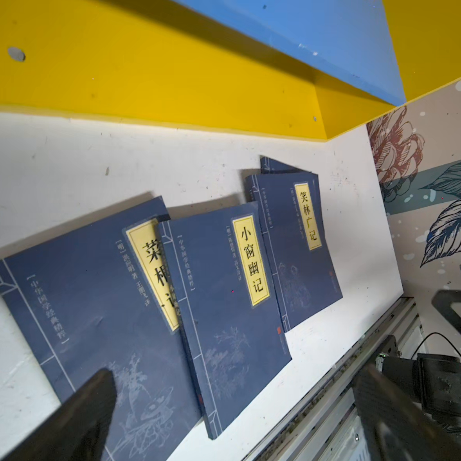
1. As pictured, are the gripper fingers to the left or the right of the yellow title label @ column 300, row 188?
Left.
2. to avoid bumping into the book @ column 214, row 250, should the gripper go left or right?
Right.
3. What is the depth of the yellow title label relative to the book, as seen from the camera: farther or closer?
Farther.
